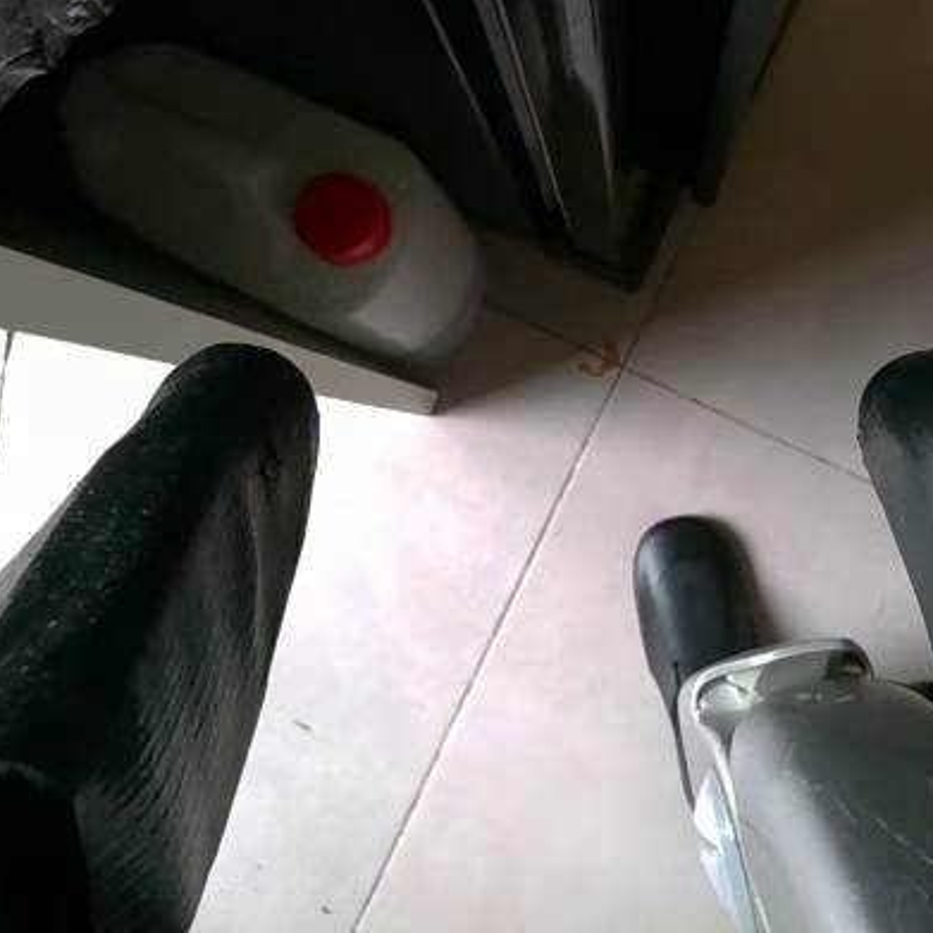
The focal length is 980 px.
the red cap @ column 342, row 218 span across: 4cm
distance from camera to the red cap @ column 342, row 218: 44cm
